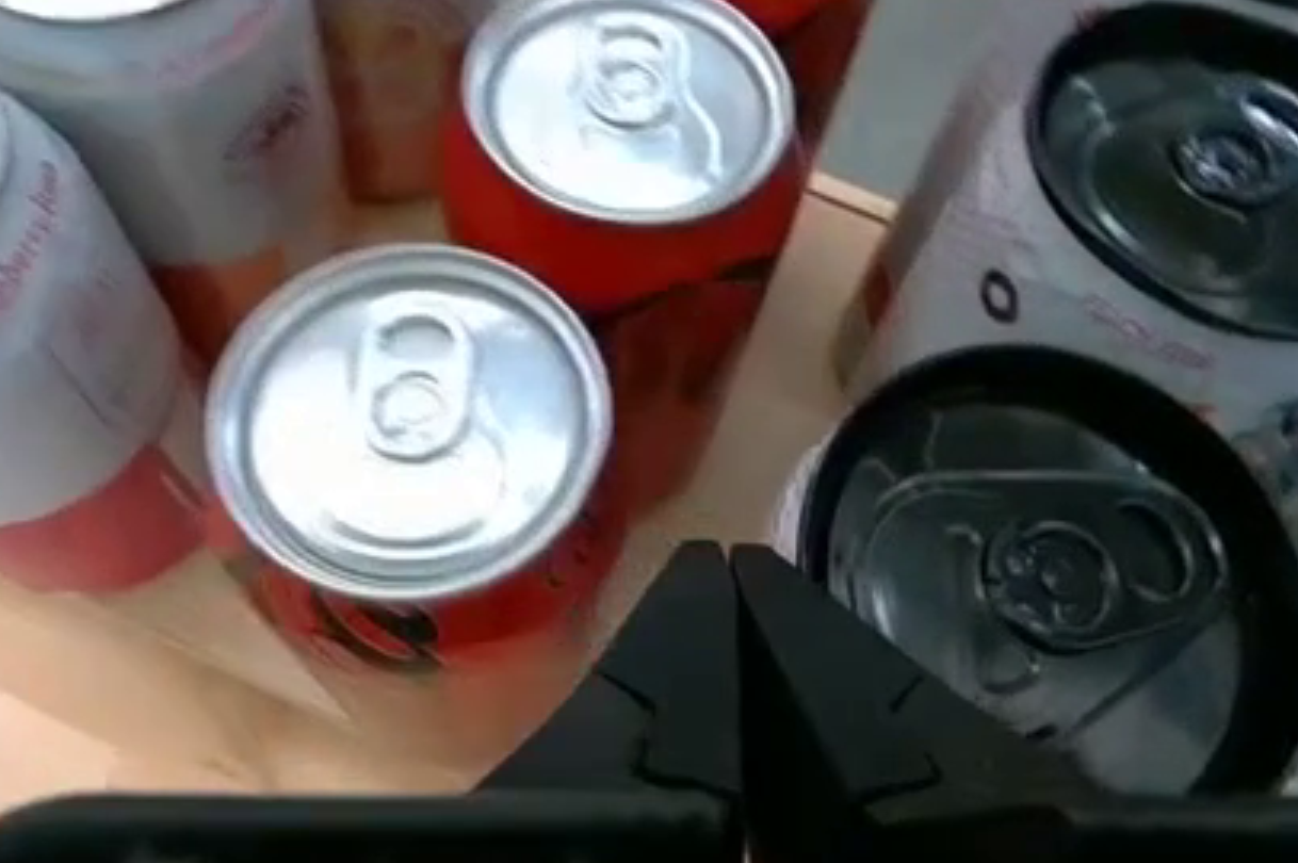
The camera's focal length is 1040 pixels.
Q1. Starting at the middle of the photo, does the path to the bright silver lid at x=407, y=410 head towards or away from the left border?
A1. towards

Q2. If the goal is to get the bright silver lid nearer the photo's vertical midline, should I tap its left or right side?
A2. left

